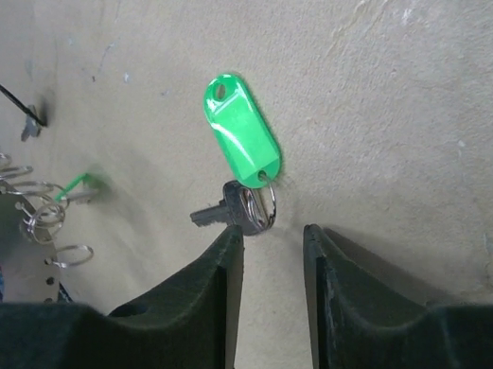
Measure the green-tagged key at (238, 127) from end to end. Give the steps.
True size ≈ 4.7 cm
Endpoints: (213, 79), (267, 182)
Apparent size = sqrt((267 - 213)^2 + (182 - 79)^2) = 116 px
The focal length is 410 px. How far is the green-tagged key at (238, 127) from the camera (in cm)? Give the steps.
Depth = focal length * true size / apparent size = 410 * 4.7 / 116 = 16.6 cm
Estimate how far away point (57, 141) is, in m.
0.306
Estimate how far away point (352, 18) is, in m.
0.124
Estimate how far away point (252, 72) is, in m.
0.157
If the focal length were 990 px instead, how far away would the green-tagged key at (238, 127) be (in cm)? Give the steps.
Depth = focal length * true size / apparent size = 990 * 4.7 / 116 = 40.1 cm
